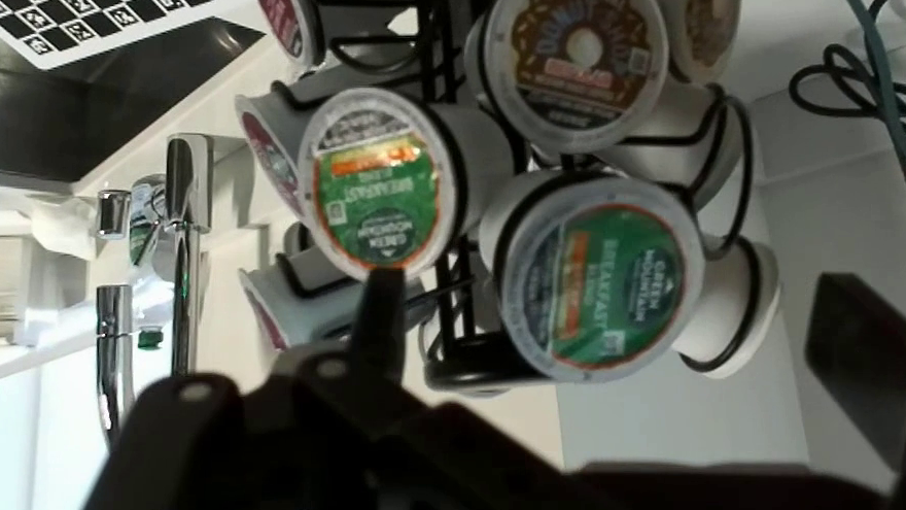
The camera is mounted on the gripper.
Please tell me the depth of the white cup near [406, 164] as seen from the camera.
18.8 cm.
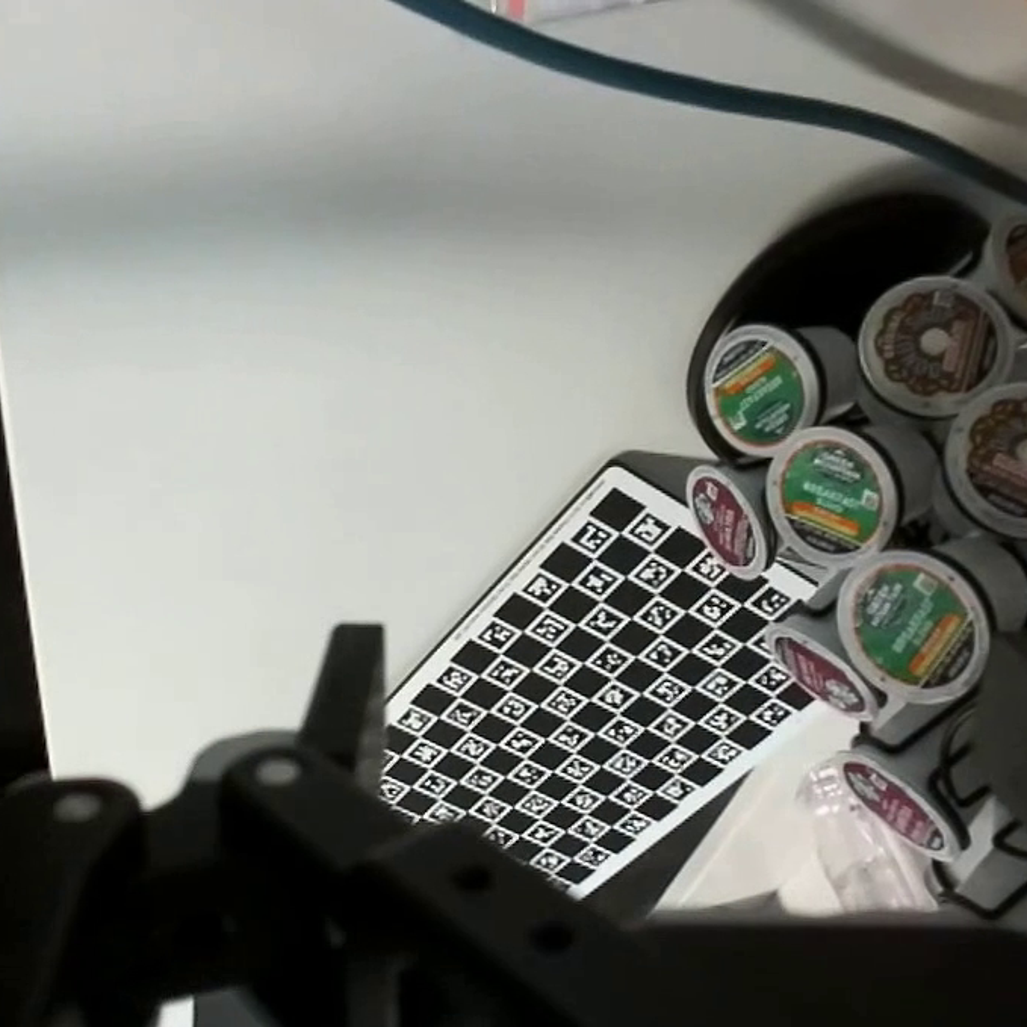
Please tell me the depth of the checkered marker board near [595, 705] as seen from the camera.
60.7 cm.
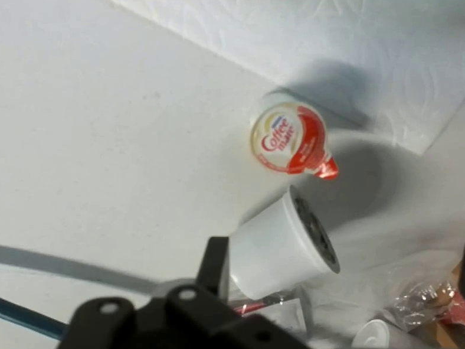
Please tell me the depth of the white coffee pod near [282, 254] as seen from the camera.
20.0 cm.
